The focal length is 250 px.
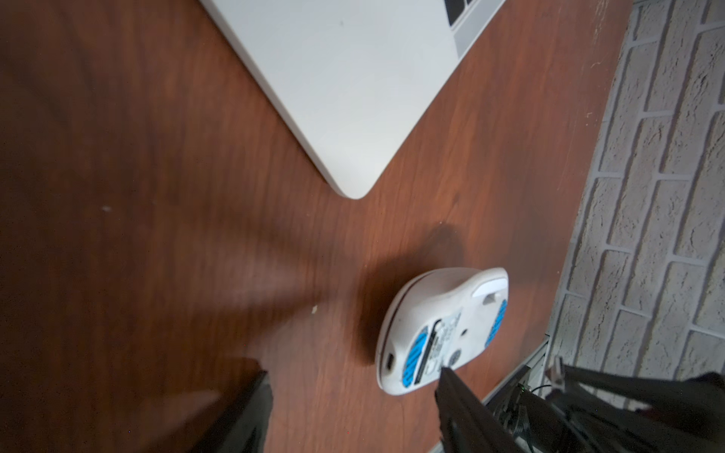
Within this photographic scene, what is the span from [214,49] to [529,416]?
0.499m

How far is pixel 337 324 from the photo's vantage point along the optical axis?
0.118 m

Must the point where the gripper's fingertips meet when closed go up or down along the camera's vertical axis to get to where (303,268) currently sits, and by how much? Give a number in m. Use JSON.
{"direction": "up", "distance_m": 0.037}

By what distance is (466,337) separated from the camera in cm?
15.1

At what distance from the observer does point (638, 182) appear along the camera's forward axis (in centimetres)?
51.3

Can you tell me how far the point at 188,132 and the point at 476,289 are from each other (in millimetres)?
141

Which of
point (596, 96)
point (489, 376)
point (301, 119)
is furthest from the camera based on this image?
point (596, 96)

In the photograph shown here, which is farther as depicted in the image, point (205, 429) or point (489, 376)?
point (489, 376)

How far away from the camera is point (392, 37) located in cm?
10.0

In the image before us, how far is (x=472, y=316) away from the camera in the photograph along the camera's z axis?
0.478 ft

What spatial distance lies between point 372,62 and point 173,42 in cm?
6.4

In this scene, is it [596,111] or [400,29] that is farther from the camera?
[596,111]

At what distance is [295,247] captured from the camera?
0.094m

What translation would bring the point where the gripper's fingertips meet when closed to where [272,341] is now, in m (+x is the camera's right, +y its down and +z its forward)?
(-0.032, -0.012, 0.000)

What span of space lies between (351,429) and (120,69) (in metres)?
0.168

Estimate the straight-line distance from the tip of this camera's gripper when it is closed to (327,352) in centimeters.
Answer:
2.6

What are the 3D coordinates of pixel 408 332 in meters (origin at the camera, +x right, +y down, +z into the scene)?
(0.024, 0.044, 0.118)

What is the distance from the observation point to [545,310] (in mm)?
502

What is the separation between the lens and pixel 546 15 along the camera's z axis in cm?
21.3

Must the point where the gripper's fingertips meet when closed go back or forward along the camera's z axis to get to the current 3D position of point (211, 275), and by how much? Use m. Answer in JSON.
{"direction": "back", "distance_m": 0.019}

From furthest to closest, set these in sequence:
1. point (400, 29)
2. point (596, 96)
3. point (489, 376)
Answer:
point (596, 96) > point (489, 376) > point (400, 29)

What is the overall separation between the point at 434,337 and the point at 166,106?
0.437 ft

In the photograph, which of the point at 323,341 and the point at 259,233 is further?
the point at 323,341

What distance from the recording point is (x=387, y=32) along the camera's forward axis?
98 millimetres

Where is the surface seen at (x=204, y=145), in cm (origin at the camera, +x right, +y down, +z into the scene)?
(-4.1, -2.2, 6.9)

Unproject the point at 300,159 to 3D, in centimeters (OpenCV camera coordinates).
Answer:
(-2.0, -2.3, 8.8)

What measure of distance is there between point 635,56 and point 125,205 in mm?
874
